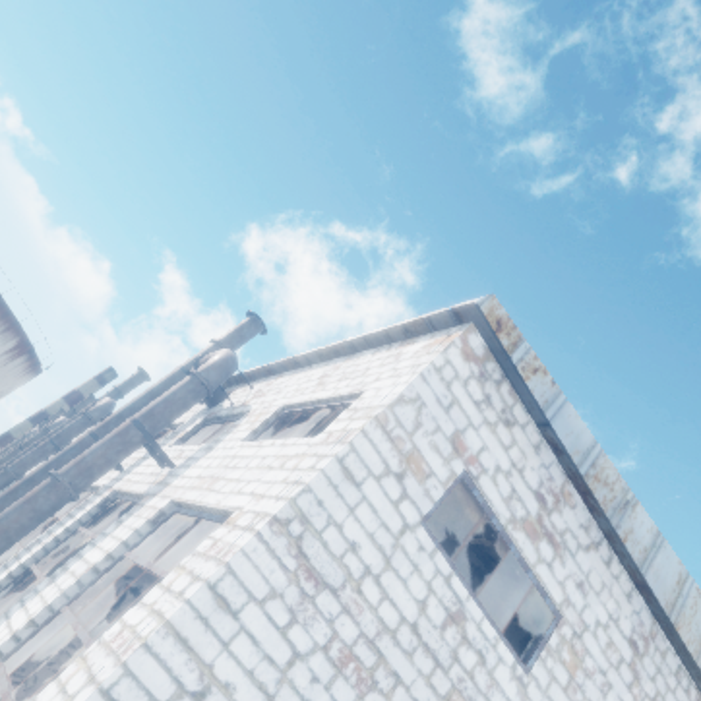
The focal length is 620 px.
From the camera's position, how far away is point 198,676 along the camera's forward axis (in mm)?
6422

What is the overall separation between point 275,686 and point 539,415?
16.9ft

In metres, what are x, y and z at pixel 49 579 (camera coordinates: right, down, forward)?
(-4.93, 3.82, 10.60)

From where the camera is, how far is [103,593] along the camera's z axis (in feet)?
33.8

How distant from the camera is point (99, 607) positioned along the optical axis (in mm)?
10230

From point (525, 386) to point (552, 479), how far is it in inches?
63.4

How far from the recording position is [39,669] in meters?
9.71

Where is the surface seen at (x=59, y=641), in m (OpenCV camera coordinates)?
(-4.44, 4.52, 9.88)

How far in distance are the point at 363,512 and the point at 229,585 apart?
181 centimetres

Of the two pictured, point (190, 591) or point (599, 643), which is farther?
point (599, 643)

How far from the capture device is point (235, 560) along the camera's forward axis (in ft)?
22.3

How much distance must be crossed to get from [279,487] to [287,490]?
312mm

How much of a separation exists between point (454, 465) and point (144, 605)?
4178 mm

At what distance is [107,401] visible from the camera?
2540cm

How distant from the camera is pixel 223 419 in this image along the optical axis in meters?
14.5

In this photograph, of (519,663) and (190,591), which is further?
(519,663)

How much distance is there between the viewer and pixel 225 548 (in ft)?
23.2

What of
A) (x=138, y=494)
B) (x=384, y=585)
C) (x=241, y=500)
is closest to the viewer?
(x=384, y=585)

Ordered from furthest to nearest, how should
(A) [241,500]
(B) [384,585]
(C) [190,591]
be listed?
(A) [241,500] → (B) [384,585] → (C) [190,591]

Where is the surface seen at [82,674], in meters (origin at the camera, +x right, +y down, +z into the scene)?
(-2.66, 3.28, 6.43)

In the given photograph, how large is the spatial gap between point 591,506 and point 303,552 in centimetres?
505

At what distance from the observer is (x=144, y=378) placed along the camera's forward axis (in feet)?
98.2

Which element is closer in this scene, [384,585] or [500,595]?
[384,585]
